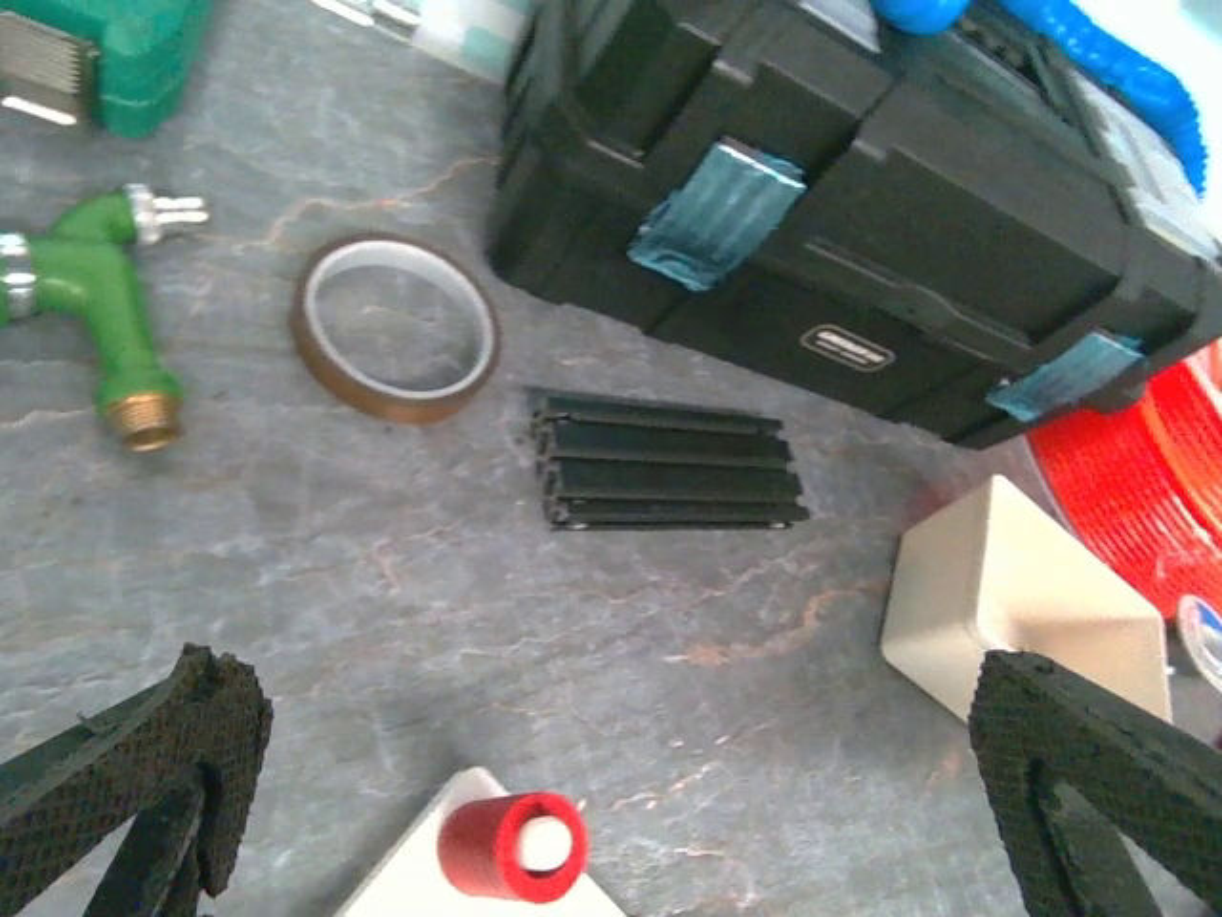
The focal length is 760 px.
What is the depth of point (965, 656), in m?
0.382
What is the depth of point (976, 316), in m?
0.401
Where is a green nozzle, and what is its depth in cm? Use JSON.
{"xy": [73, 268], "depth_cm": 25.5}
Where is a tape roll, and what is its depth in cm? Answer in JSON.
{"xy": [392, 402], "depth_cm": 31.6}
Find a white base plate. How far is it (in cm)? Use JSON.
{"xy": [409, 887], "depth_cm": 24.4}
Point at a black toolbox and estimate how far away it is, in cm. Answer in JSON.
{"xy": [982, 258], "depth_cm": 36.6}
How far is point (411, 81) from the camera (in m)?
0.418
